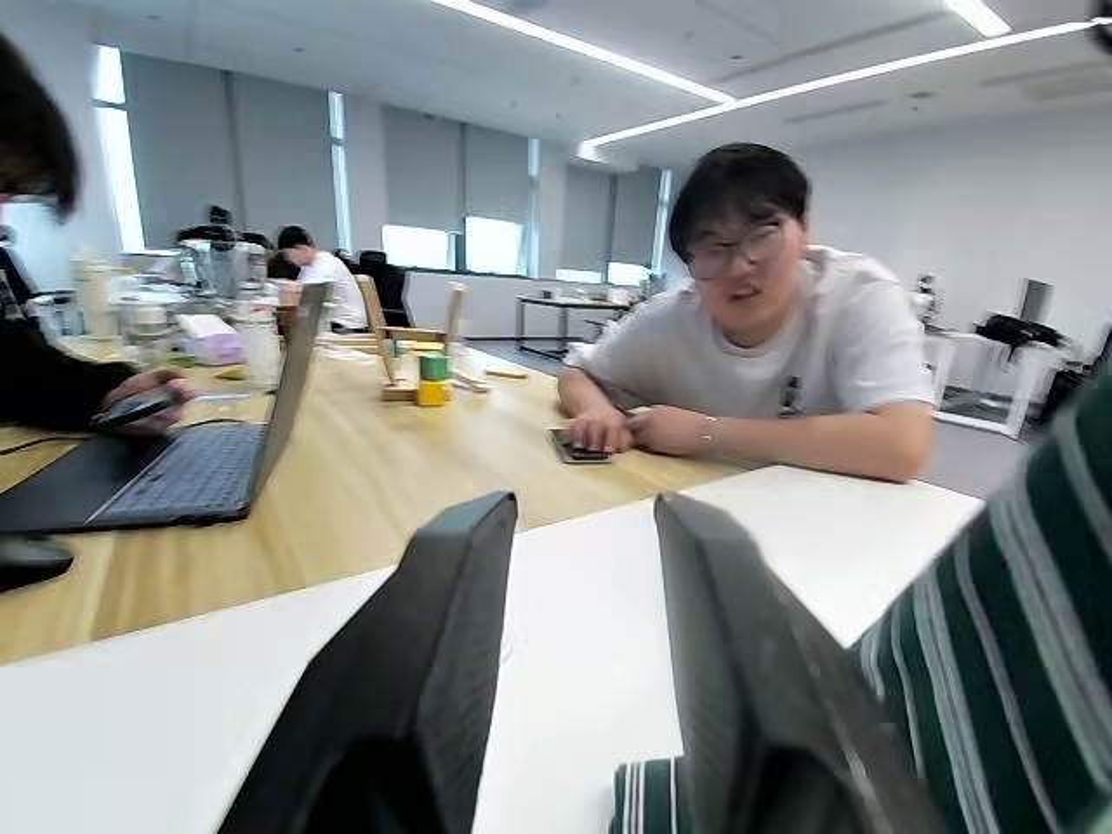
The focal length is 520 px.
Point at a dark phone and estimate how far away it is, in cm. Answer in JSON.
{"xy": [132, 409], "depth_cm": 63.9}
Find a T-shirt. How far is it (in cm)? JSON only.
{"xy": [847, 351], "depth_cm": 73.6}
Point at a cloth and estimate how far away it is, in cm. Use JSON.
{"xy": [1013, 612], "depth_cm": 13.2}
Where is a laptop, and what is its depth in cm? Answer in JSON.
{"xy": [191, 476], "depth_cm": 55.1}
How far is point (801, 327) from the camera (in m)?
0.765
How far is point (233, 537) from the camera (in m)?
0.459
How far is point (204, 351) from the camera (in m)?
1.019
